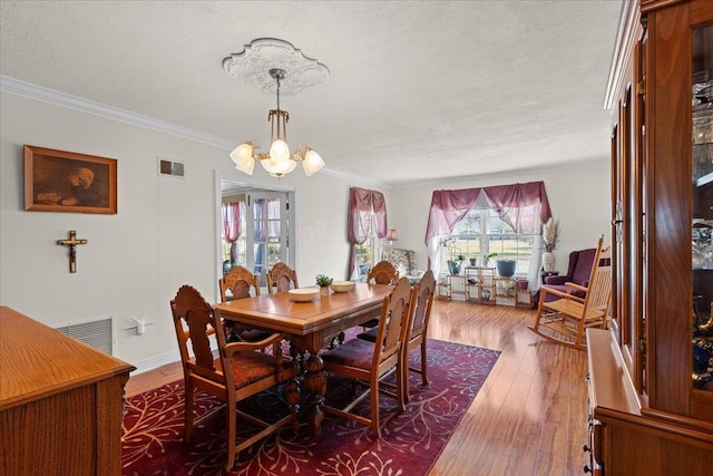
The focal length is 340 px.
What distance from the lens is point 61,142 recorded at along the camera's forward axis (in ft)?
8.66

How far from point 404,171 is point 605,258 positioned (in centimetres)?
302

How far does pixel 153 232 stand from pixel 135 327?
869 mm

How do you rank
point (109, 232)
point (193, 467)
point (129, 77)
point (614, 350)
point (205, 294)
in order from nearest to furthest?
point (614, 350) → point (193, 467) → point (129, 77) → point (109, 232) → point (205, 294)

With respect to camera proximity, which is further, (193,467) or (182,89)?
(182,89)

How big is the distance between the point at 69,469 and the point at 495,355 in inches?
135

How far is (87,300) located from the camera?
9.13 ft

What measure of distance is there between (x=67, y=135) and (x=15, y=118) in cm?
30

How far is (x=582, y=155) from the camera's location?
15.4 feet

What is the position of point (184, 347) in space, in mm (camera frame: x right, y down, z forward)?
(-1020, 647, 2021)

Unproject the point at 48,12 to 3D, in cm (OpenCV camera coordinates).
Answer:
(-148, -108, 163)

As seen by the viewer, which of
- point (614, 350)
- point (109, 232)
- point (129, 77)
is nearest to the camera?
point (614, 350)

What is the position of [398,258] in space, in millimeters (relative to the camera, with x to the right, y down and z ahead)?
(848, 407, 6922)

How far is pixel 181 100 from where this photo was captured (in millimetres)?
2697

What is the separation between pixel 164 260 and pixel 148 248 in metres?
0.19

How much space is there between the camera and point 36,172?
2500 millimetres

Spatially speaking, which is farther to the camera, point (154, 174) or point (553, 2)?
point (154, 174)

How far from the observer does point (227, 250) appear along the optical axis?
7.28 m

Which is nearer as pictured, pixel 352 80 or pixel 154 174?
pixel 352 80

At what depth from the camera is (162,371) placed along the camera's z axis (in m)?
3.13

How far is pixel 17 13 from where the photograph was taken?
1.64 metres

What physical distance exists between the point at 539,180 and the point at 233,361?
18.2 feet

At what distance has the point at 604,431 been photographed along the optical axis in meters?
0.96
